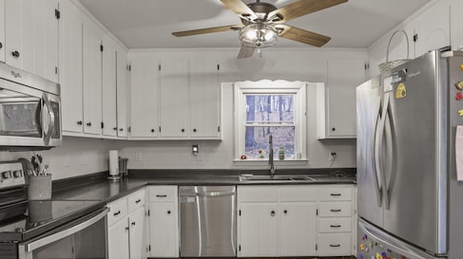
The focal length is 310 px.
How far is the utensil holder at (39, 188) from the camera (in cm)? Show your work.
Opposite edges: (39, 174), (39, 200)
Real span ~ 16.3 cm
Apparent span = 200 - 174 = 26 px
Distance from the camera = focal length * real span / apparent span = 310 * 16.3 / 26 = 194.3 cm
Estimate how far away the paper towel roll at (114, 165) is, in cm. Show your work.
Opposite edges: (113, 149), (114, 176)
Real span ~ 31.4 cm
Apparent span = sqrt((114 - 113)**2 + (176 - 149)**2) = 27 px
Distance from the camera = focal length * real span / apparent span = 310 * 31.4 / 27 = 360.5 cm
